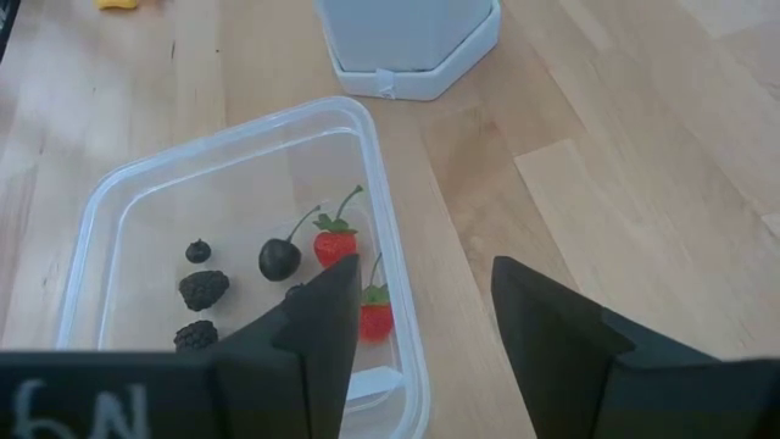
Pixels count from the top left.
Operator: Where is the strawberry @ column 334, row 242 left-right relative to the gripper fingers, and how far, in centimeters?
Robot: 4.1 to the left
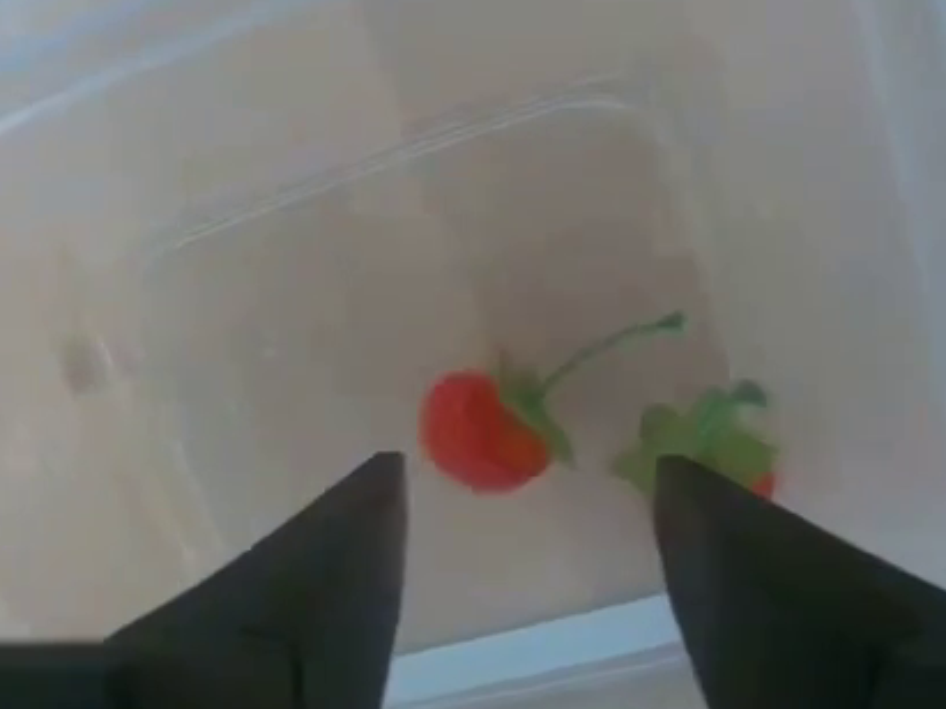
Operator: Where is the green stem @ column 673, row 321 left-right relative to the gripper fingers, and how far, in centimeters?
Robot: 2.7 to the right
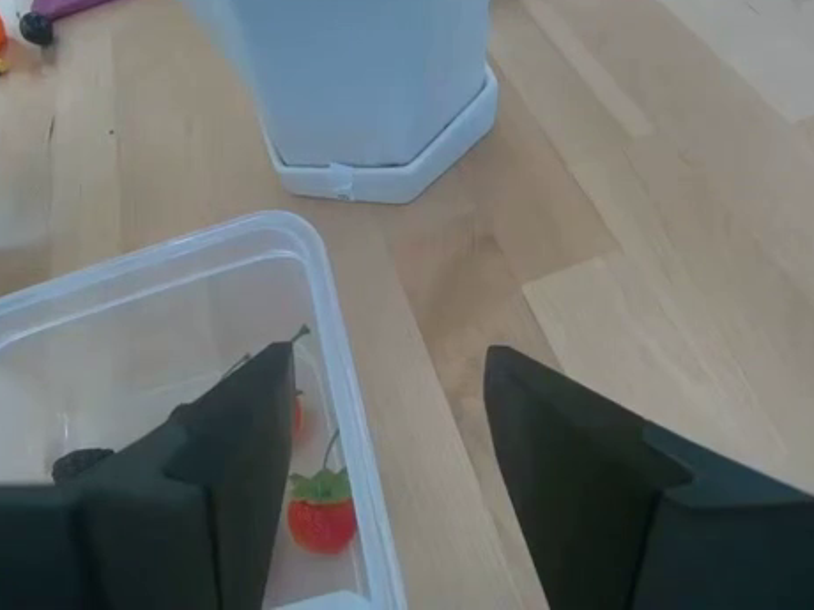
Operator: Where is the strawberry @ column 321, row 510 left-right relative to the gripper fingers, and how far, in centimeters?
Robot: 1.6 to the left
